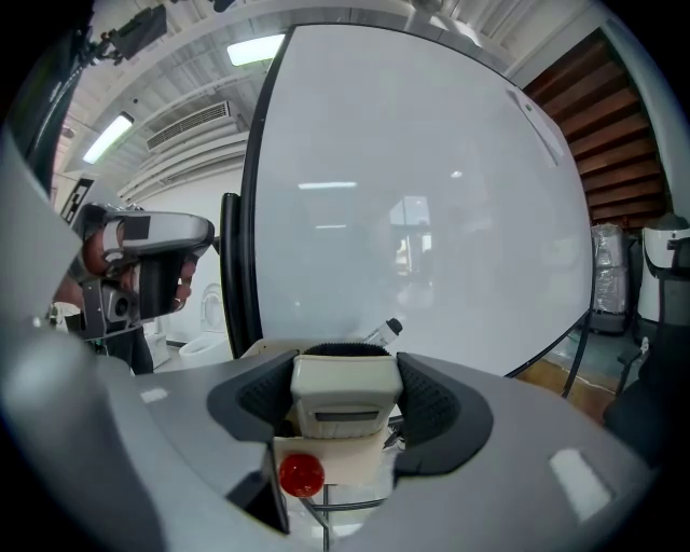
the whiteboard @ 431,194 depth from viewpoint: 7.3 inches
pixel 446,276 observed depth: 7.5 inches
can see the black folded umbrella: false
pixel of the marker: 385,330
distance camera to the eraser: 2.6 inches
